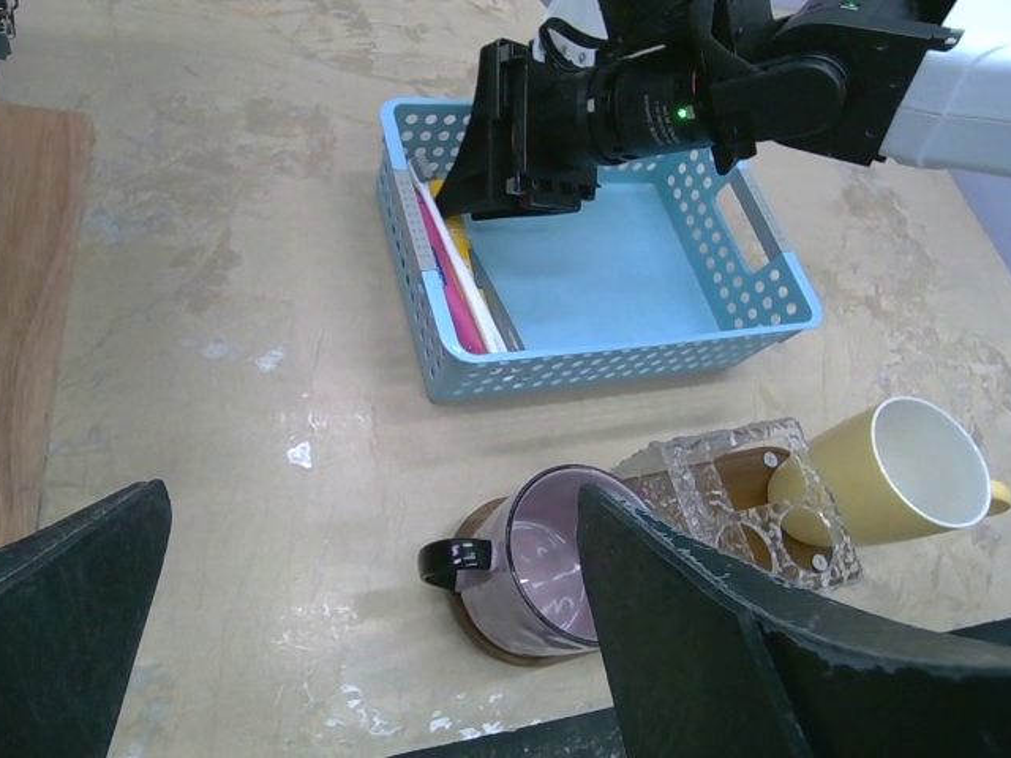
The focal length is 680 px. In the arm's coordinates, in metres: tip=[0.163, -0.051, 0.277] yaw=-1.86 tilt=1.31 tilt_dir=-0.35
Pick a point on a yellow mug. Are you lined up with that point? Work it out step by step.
Yellow mug: at (868, 461)
Where the gripper would land if lowered vertically: (279, 636)
Offset right in the image ≈ 0.318 m
Offset up in the image ≈ 0.091 m
Image right, in the arm's axes = (cos(yaw), sin(yaw)) = (cos(-1.86), sin(-1.86)) = (-0.285, -0.958)
Image up, in the arm's axes = (-sin(yaw), cos(yaw)) = (0.958, -0.285)
Move = offset right * image right + offset up * image up = 0.318 * (-0.285, -0.958) + 0.091 * (0.958, -0.285) = (-0.003, -0.331) m
Goal = tip + move = (0.163, -0.051) + (-0.003, -0.331) = (0.160, -0.382) m
Distance to move = sqrt((-0.003)^2 + (-0.331)^2) = 0.331 m
Lined up (within 0.02 m)? 0.331 >= 0.02, so no
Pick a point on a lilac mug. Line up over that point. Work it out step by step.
Lilac mug: at (511, 567)
Where the gripper would land if lowered vertically: (279, 636)
Offset right in the image ≈ 0.097 m
Offset up in the image ≈ 0.022 m
Image right, in the arm's axes = (cos(yaw), sin(yaw)) = (cos(-1.86), sin(-1.86)) = (-0.285, -0.958)
Image up, in the arm's axes = (-sin(yaw), cos(yaw)) = (0.958, -0.285)
Move = offset right * image right + offset up * image up = 0.097 * (-0.285, -0.958) + 0.022 * (0.958, -0.285) = (-0.007, -0.099) m
Goal = tip + move = (0.163, -0.051) + (-0.007, -0.099) = (0.156, -0.150) m
Distance to move = sqrt((-0.007)^2 + (-0.099)^2) = 0.099 m
Already lined up (within 0.02 m)? 0.099 >= 0.02, so no
